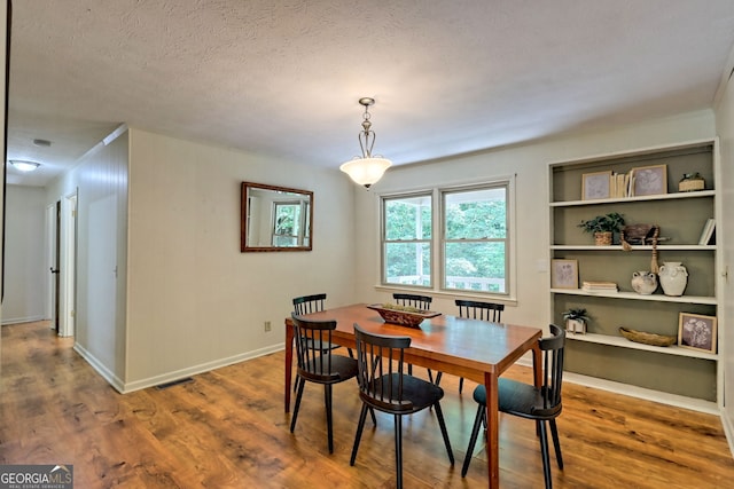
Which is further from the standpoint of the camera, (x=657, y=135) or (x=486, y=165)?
(x=486, y=165)

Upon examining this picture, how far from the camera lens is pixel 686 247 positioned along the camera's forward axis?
114 inches

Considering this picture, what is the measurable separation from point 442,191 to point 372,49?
2.71 metres

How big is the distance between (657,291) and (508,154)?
1885mm

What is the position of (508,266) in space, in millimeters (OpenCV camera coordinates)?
(1560, 240, 4047)

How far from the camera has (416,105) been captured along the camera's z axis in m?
2.85

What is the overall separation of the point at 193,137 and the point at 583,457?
409 centimetres

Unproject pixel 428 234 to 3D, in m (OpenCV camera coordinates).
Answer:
(0.79, -0.13, 4.75)

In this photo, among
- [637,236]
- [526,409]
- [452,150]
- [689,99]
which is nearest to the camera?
[526,409]

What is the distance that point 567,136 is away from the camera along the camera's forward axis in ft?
11.7

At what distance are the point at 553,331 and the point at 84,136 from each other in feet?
14.3

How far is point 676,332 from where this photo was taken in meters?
3.12

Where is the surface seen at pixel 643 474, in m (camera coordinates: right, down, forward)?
(1.59, 1.32, 2.11)

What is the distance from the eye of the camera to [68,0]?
165 centimetres

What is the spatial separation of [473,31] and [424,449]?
247cm

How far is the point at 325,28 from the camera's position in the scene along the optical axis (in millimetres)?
1859

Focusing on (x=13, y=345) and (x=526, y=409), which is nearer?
(x=526, y=409)

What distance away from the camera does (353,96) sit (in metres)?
2.67

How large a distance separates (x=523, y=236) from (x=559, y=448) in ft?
7.35

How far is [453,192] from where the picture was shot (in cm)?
451

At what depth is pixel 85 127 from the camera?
10.8 ft

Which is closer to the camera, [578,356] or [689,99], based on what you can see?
[689,99]

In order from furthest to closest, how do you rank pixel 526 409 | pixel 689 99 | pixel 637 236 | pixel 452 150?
pixel 452 150 > pixel 637 236 > pixel 689 99 > pixel 526 409
